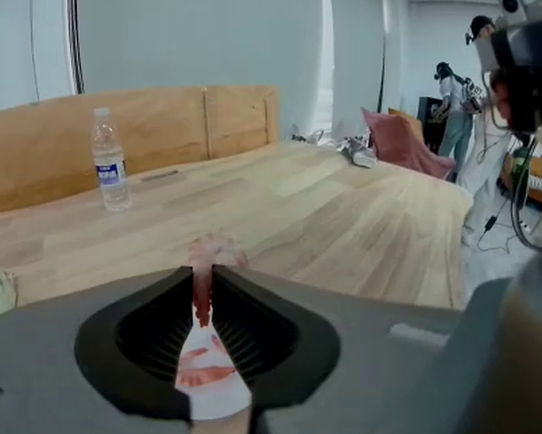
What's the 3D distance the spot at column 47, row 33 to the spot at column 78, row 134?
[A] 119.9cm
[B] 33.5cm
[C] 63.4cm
[B] 33.5cm
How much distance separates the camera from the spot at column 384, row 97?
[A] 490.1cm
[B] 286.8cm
[B] 286.8cm
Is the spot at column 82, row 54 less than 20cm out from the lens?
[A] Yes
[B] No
[B] No
